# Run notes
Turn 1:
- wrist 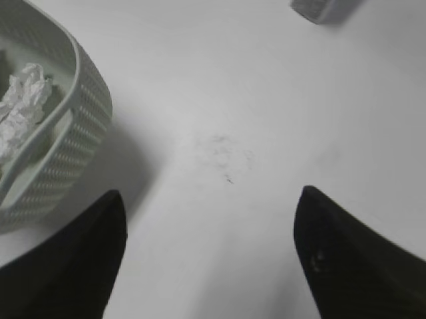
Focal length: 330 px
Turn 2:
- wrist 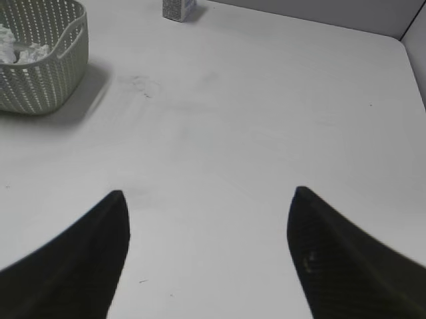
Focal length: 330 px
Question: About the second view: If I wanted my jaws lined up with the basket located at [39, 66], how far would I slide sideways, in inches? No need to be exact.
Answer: left 7

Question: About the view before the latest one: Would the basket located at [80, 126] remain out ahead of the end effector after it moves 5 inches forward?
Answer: No

